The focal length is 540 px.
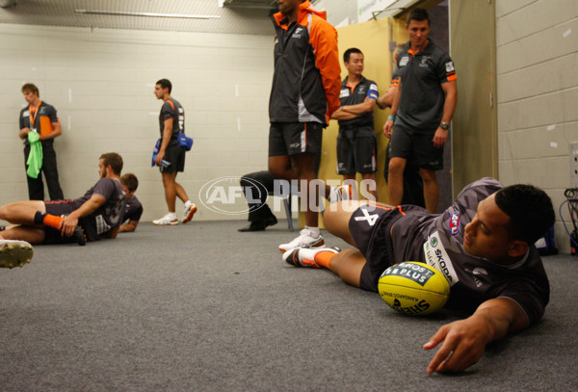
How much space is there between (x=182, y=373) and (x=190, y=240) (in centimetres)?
348

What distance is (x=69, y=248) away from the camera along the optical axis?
401cm

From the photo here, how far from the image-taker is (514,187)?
1.37 meters

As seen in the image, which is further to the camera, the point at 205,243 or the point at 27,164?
the point at 27,164

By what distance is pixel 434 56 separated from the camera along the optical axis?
12.5 ft

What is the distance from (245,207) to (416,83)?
4461 millimetres

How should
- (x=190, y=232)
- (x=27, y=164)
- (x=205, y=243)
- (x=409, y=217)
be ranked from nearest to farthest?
(x=409, y=217) → (x=205, y=243) → (x=190, y=232) → (x=27, y=164)

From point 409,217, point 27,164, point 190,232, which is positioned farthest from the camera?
point 27,164

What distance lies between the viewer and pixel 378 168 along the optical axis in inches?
198

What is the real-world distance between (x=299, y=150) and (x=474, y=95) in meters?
1.67

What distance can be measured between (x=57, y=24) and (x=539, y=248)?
667 centimetres

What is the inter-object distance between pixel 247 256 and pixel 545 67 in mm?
2213

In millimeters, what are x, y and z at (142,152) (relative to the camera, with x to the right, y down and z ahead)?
(-2049, -604, 7562)

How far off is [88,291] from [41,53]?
6.05 m

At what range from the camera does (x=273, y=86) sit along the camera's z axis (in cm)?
339

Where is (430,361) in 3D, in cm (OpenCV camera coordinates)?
(33, 39, 128)

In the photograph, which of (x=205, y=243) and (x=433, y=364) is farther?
(x=205, y=243)

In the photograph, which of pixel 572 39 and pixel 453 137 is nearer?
pixel 572 39

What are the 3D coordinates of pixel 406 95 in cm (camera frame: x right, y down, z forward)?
(85, -73, 393)

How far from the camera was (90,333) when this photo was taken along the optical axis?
156 centimetres

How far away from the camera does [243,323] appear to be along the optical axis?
1664 mm

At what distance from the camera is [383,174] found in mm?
4945

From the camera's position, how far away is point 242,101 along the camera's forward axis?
7.93m
